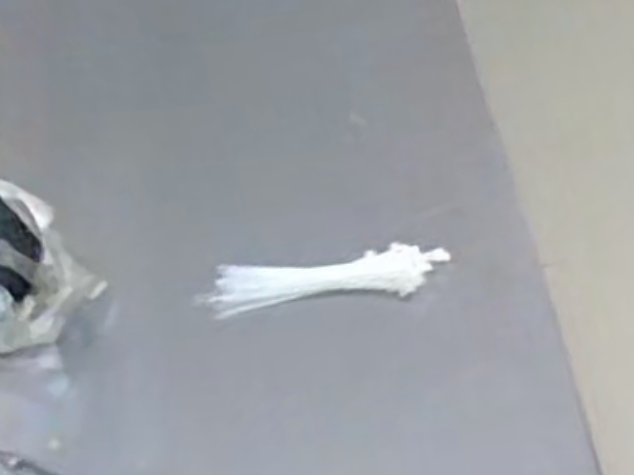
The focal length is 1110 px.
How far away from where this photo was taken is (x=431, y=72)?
1019 mm

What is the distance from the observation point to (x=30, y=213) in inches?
21.68

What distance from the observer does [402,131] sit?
104.6 centimetres

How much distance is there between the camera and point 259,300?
558mm

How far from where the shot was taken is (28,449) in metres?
0.535

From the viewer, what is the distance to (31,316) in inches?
22.31
